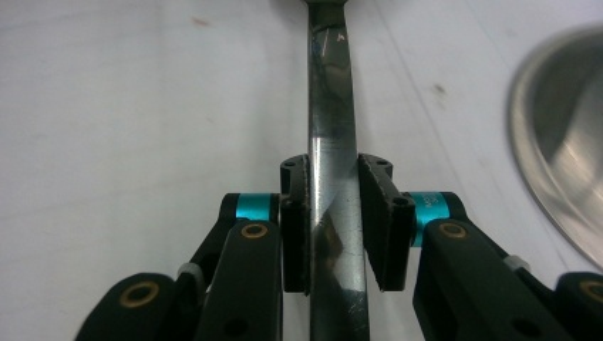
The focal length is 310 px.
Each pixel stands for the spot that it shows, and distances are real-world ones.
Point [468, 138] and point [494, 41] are 6.4 centimeters apart.
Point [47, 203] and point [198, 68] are 9.5 centimeters apart.
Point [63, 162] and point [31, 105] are 4.3 centimeters apart.
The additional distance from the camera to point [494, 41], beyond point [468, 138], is 2.2 centimeters.
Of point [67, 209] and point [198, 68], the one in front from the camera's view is point [67, 209].
